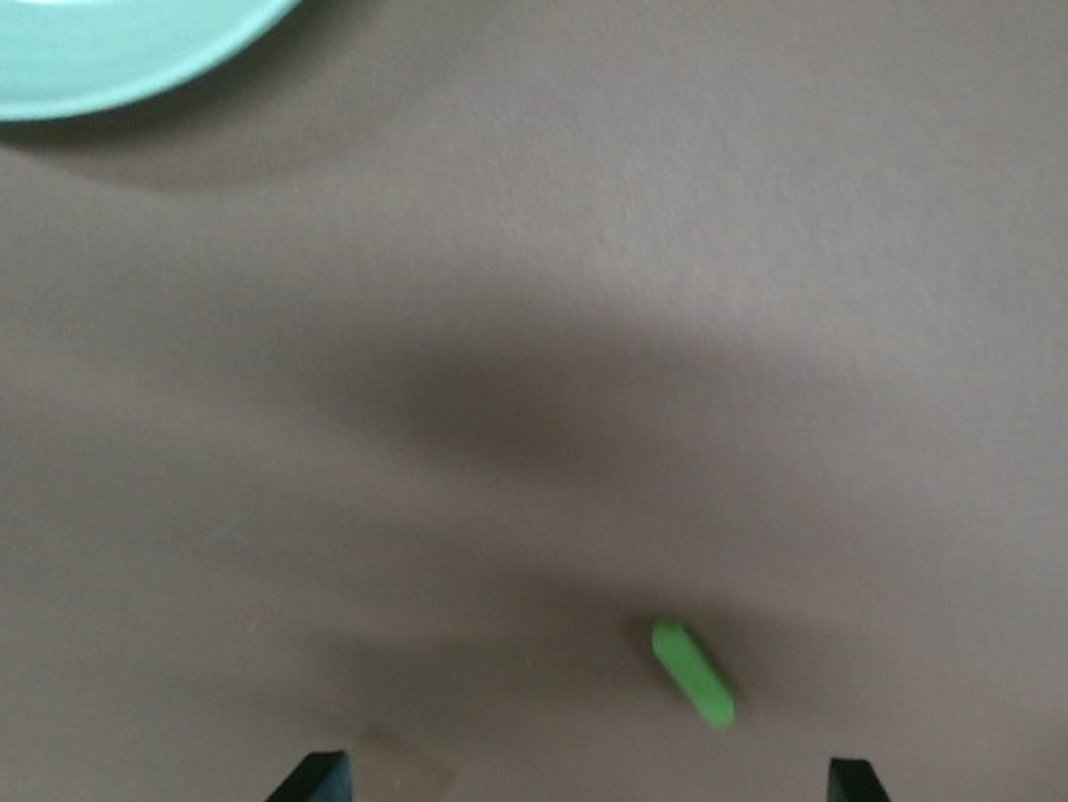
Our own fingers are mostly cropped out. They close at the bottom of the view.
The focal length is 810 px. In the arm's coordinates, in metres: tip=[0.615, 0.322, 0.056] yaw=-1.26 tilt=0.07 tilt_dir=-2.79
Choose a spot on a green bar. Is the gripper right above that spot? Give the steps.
Green bar: at (679, 650)
Going straight down, the gripper lands at: (608, 653)
Offset right in the image ≈ 0.019 m
Offset up in the image ≈ 0.004 m
Image right, in the arm's axes = (cos(yaw), sin(yaw)) = (cos(-1.26), sin(-1.26)) = (0.306, -0.952)
Image up, in the arm's axes = (-sin(yaw), cos(yaw)) = (0.952, 0.306)
Move = offset right × image right + offset up × image up = 0.019 × (0.306, -0.952) + 0.004 × (0.952, 0.306) = (0.010, -0.017) m
New position = tip + move = (0.615, 0.322) + (0.010, -0.017) = (0.625, 0.305) m
Distance to move = √(0.010² + (-0.017)²) = 0.01972 m
Lined up (within 0.02 m)? 0.01972 < 0.02, so yes
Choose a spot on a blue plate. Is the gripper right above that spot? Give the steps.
Blue plate: at (65, 42)
Going straight down, the gripper lands at: (608, 653)
Offset right in the image ≈ -0.119 m
Offset up in the image ≈ 0.154 m
Image right, in the arm's axes = (cos(yaw), sin(yaw)) = (cos(-1.26), sin(-1.26)) = (0.306, -0.952)
Image up, in the arm's axes = (-sin(yaw), cos(yaw)) = (0.952, 0.306)
Move = offset right × image right + offset up × image up = -0.119 × (0.306, -0.952) + 0.154 × (0.952, 0.306) = (0.110, 0.160) m
New position = tip + move = (0.615, 0.322) + (0.110, 0.160) = (0.725, 0.482) m
Distance to move = √(0.110² + 0.160²) = 0.194 m
Lined up (within 0.02 m)? 0.194 ≥ 0.02, so no
